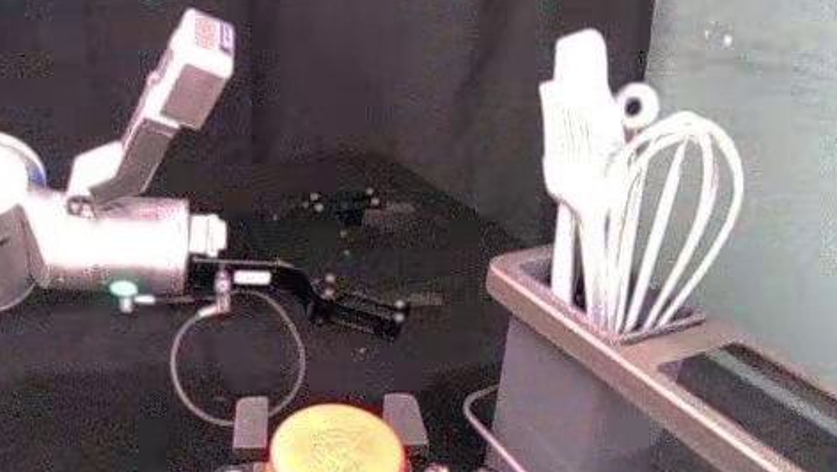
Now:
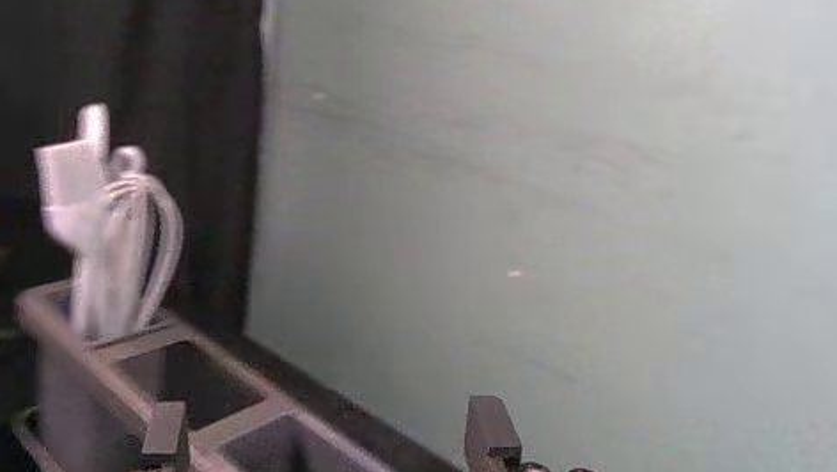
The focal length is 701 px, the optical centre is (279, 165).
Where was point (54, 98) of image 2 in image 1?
[403, 47]
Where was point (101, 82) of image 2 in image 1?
[461, 28]
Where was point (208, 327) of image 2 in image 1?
hidden
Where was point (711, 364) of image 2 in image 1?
out of view
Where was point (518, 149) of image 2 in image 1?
out of view
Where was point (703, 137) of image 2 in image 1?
out of view
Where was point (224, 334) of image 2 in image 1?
hidden
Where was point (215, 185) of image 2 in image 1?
hidden
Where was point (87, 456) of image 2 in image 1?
[577, 469]
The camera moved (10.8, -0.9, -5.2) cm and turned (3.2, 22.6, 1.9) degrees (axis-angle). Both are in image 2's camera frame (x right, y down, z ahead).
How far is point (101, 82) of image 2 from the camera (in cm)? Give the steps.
In image 1: (461, 28)
Lens distortion: small
Corrected for the turn = (461, 28) rotated by (-3.2, -22.6, -1.9) degrees = (176, 70)
Shift in x = 176 - 101 = 75 px
Pixels from centre = 176 - 279 = -103 px
Depth = (focal length * move right - pixels from centre * move ahead) / shift = (701 * 10.8 - (-103) * (-5.2)) / 75 = (7570.8 - 535.6) / 75 = 7035.2 / 75 = 93.8 cm
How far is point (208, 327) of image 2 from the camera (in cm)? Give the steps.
In image 1: hidden, so can't triangulate
Depth: about 68.5 cm
